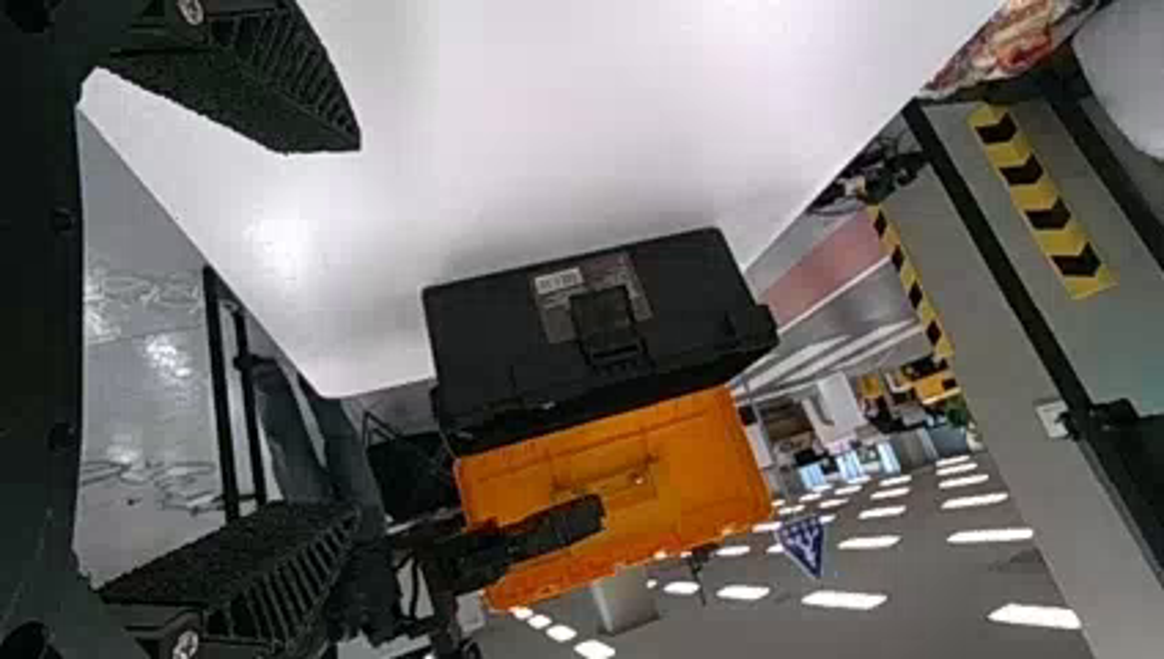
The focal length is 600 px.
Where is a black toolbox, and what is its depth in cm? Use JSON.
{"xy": [580, 336], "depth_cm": 58.1}
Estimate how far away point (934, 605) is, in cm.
519.4
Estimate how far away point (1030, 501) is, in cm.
230.9
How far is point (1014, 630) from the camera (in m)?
4.304
